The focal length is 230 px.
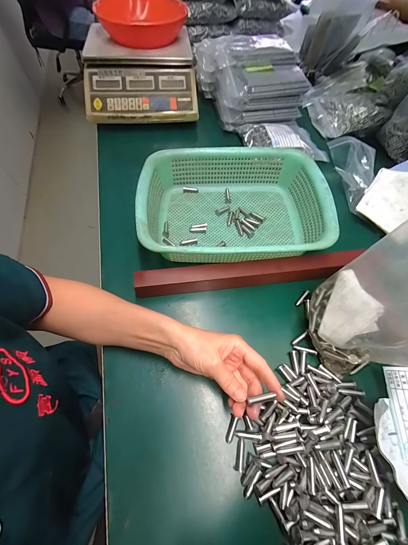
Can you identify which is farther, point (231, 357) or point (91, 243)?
point (91, 243)

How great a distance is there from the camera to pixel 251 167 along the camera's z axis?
443 millimetres

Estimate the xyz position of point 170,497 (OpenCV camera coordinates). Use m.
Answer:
(-0.036, 0.239, 0.250)

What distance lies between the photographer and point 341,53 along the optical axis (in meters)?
0.65

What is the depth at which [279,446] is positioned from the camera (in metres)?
0.26

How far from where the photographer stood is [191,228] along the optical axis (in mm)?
425

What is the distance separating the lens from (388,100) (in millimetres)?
551

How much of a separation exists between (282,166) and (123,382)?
1.457 ft

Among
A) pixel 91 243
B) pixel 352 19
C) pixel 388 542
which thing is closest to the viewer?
pixel 388 542

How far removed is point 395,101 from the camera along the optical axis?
54.8 centimetres

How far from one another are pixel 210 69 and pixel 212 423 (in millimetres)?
731

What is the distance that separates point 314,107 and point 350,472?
0.75 meters

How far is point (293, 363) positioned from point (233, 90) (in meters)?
0.56

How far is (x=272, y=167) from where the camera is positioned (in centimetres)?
44.3

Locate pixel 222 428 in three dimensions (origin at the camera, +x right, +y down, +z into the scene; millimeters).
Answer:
(23, 188, 283)

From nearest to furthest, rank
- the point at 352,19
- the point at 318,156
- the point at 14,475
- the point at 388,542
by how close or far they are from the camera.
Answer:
the point at 14,475 < the point at 388,542 < the point at 318,156 < the point at 352,19

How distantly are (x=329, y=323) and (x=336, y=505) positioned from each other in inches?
7.18

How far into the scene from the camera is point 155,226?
15.42 inches

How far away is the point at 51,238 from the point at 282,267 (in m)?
1.65

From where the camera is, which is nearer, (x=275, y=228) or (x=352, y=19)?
(x=275, y=228)

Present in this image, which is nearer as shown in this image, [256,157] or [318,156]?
[256,157]

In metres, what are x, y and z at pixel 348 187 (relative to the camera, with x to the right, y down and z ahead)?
(0.285, -0.168, 0.468)

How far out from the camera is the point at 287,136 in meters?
0.52
